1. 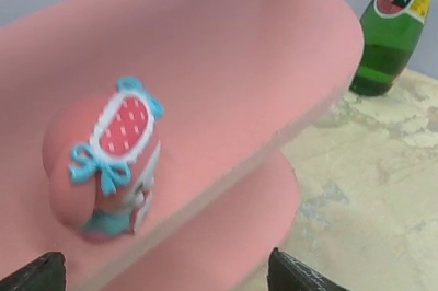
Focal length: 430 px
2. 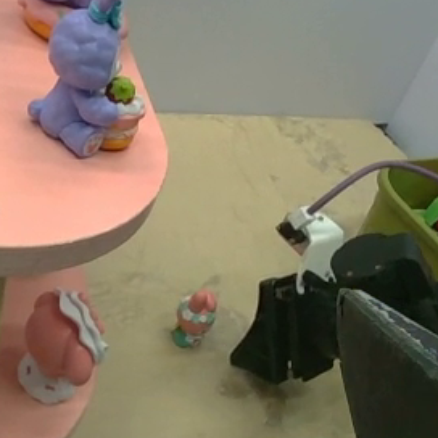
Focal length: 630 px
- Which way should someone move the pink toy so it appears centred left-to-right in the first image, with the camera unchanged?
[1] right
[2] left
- [1]
